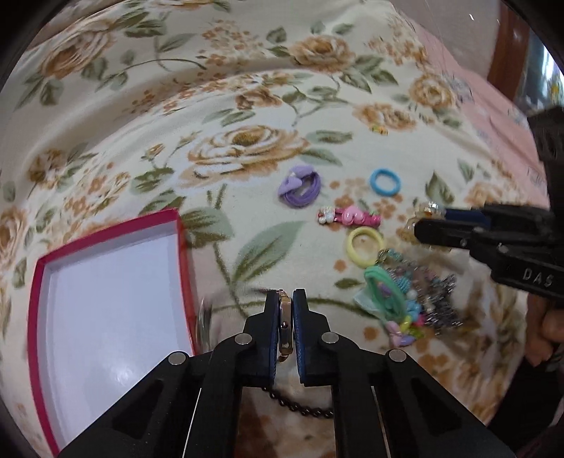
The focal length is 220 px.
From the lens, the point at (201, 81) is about 30.6 cm away.
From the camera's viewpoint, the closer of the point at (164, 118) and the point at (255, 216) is the point at (255, 216).
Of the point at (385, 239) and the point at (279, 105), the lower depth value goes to the point at (385, 239).
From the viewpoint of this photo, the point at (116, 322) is 11.0 cm away.
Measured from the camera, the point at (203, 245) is 15.0 cm away.
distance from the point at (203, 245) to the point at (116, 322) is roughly 9.0 cm
